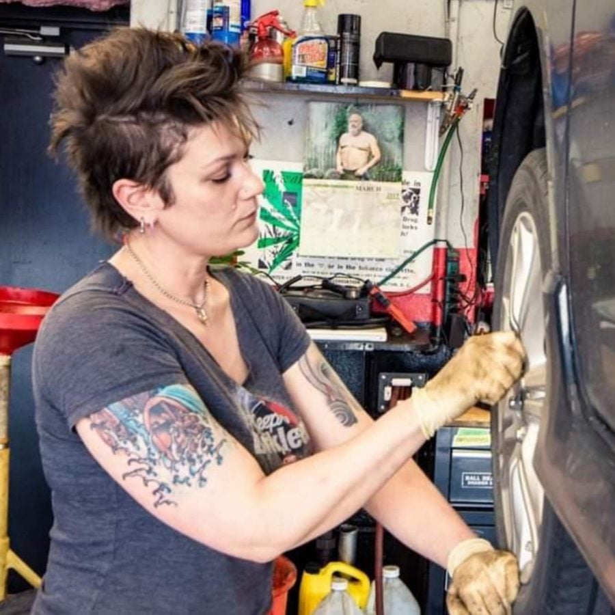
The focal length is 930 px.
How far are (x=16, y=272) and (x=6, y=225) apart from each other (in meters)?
0.17

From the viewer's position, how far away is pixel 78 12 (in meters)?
3.20

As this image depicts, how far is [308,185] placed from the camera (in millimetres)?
2982

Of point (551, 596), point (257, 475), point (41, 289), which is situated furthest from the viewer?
point (41, 289)

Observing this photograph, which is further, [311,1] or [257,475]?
[311,1]

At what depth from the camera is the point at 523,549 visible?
1.10 meters

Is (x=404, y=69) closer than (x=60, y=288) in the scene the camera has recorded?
Yes

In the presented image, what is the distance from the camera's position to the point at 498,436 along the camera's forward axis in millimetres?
1241

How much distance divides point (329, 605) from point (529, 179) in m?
1.82

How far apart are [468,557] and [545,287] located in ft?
1.55

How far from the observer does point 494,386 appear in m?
1.06

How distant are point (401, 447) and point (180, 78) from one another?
572 millimetres

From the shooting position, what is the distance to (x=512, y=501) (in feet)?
3.80

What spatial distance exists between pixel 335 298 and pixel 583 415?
190cm

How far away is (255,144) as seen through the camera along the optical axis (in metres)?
2.88

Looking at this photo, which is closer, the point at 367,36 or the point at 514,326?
the point at 514,326

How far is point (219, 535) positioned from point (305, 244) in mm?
1954

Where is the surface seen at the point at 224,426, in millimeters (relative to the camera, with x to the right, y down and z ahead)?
(-114, 163, 1272)

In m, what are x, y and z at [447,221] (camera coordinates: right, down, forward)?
(0.46, -0.28, 3.03)

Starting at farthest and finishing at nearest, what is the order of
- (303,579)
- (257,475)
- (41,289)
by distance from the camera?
(41,289), (303,579), (257,475)

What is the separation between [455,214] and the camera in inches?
119

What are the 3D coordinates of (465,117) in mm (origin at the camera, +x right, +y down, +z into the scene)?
(505, -606, 2963)

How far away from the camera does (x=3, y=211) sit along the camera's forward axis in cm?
330
